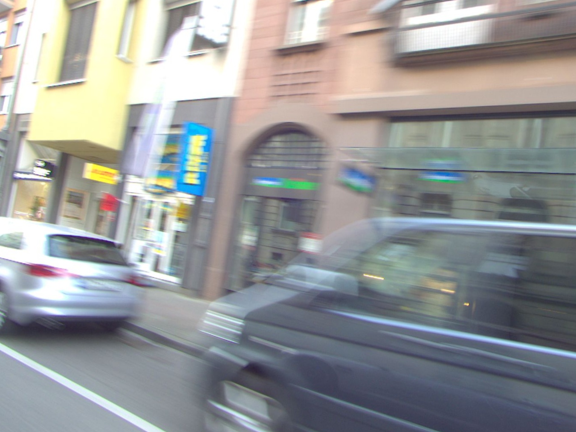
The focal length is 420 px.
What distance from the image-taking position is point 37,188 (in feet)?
58.5

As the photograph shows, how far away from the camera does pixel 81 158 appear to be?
15697 mm

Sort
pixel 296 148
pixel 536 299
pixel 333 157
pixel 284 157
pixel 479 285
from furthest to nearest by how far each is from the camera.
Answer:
pixel 296 148 > pixel 284 157 > pixel 333 157 > pixel 479 285 > pixel 536 299

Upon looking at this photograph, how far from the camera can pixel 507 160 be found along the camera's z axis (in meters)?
6.72

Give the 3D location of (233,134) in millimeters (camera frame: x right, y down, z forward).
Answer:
(-1288, -1877, 10378)

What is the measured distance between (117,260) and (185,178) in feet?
14.2

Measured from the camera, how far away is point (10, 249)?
233 inches

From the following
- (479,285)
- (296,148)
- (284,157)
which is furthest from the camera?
(296,148)

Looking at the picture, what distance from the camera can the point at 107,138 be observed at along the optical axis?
12692 mm

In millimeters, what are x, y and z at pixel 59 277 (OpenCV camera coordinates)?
(-2774, 736, 5373)

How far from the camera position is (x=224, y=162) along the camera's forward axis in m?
10.4

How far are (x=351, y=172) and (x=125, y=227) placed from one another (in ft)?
27.3

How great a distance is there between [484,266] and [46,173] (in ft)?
51.3

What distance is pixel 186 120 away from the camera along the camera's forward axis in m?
10.2

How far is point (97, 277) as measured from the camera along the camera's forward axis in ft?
18.7

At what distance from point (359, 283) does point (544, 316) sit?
1121 mm

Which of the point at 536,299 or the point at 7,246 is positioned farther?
the point at 7,246

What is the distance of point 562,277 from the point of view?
6.64 feet

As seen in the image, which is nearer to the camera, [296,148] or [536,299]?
[536,299]

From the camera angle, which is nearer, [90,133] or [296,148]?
[296,148]

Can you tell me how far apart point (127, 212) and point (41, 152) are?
7531 millimetres

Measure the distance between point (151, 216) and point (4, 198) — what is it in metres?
7.19

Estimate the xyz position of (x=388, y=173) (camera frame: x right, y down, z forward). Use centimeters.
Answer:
(198, -79, 814)
